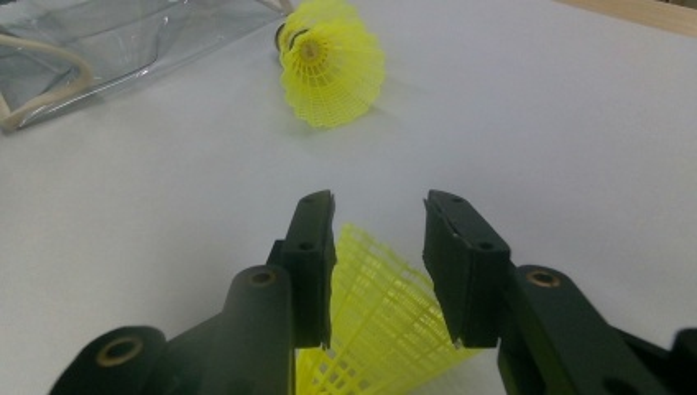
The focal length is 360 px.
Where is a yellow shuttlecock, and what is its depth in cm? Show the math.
Location: (332, 56)
Endpoints: (285, 67), (383, 56)
Span in the image = sqrt((383 - 285)^2 + (67 - 56)^2) = 99 px
Actual span ≈ 6.3 cm
Depth = focal length * actual span / span in the image = 360 * 6.3 / 99 = 22.9 cm
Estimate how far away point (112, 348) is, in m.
0.056
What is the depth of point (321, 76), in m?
0.250
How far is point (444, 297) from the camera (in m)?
0.087
